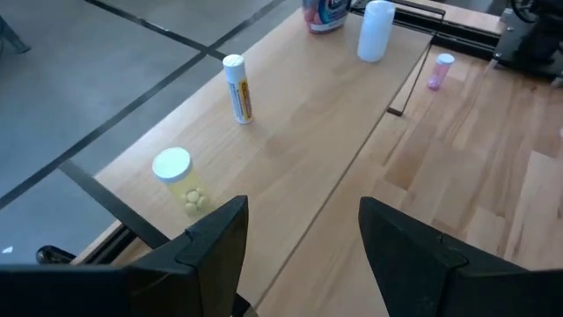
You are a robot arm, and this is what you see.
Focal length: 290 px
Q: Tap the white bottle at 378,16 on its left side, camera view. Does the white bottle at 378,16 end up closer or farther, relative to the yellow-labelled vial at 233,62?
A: farther
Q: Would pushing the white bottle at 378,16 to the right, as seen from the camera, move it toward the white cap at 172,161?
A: no
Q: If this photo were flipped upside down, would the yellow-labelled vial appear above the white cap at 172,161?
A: no
